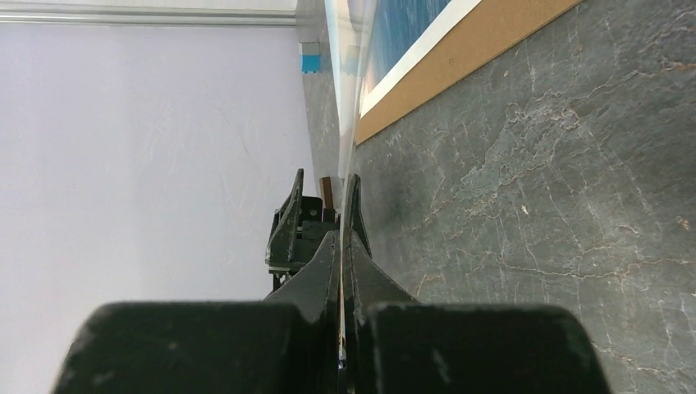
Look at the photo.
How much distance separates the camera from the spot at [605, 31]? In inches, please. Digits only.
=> 5.4
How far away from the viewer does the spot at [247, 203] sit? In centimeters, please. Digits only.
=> 84.3
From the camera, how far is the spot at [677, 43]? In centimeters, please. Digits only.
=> 11.6
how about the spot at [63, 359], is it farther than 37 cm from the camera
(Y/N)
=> Y
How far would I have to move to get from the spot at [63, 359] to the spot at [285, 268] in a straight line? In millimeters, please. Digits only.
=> 752
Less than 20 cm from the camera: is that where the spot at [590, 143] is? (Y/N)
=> Y
